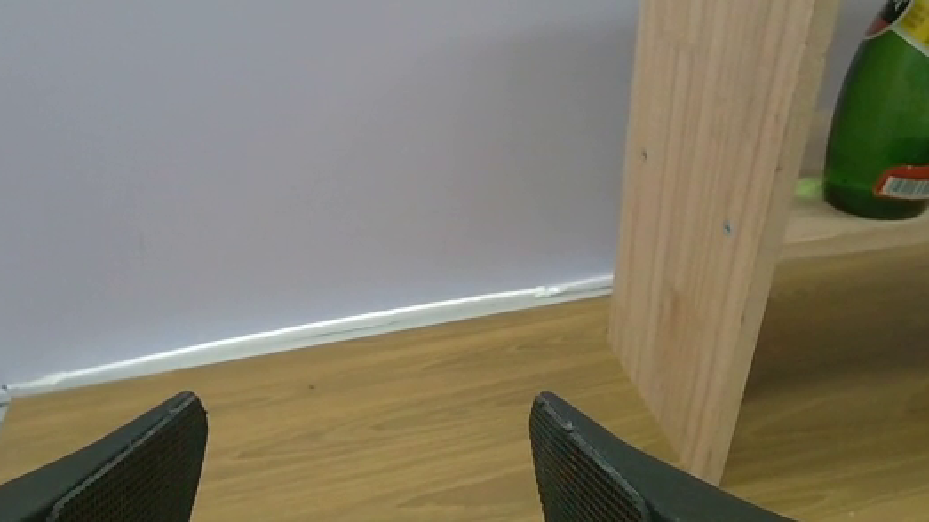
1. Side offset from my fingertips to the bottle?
right by 11.4 inches
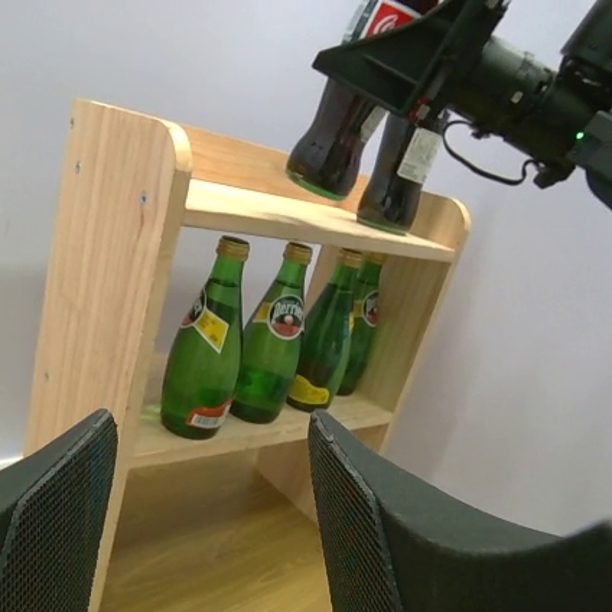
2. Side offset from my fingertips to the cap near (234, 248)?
right by 0.3 inches
